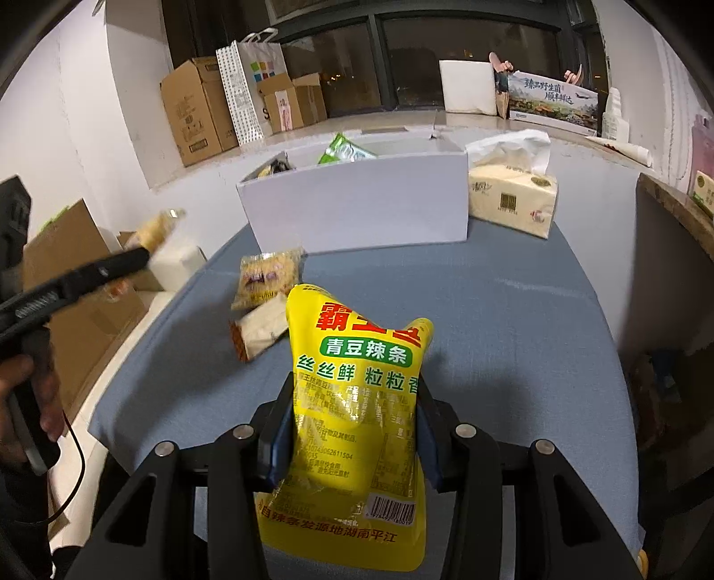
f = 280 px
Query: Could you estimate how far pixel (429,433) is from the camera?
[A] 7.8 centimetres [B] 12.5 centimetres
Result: [A] 7.8 centimetres
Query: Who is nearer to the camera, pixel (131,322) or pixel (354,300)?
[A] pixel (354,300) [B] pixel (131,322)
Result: [A] pixel (354,300)
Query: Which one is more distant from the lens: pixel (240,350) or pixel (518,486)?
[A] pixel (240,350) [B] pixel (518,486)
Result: [A] pixel (240,350)
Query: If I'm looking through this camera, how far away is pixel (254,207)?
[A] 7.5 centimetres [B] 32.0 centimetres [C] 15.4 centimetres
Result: [B] 32.0 centimetres
